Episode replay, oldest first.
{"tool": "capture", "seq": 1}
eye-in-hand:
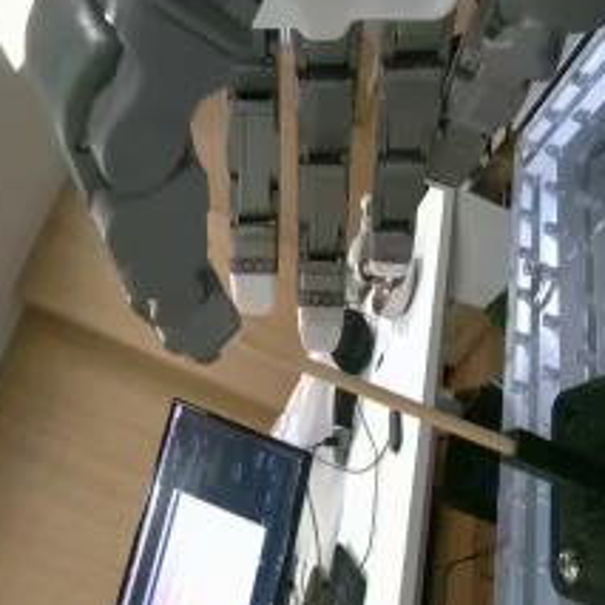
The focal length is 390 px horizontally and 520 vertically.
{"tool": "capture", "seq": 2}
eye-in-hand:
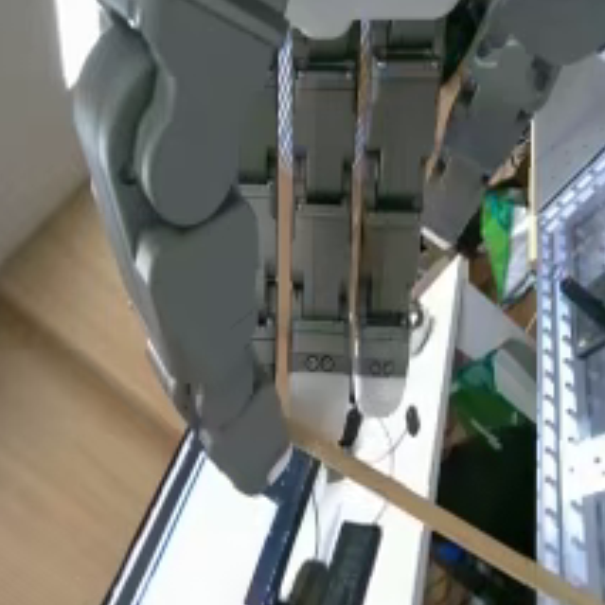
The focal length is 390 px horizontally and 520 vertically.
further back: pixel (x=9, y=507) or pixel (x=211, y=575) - pixel (x=9, y=507)
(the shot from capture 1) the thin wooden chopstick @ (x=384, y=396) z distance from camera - 16 cm
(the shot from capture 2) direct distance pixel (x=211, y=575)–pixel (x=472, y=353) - 71 cm
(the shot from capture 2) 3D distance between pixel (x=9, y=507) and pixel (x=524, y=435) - 249 cm
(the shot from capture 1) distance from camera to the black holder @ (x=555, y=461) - 16 cm
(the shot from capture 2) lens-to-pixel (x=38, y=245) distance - 256 cm
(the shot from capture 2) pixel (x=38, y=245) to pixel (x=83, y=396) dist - 83 cm
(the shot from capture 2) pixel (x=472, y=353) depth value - 91 cm
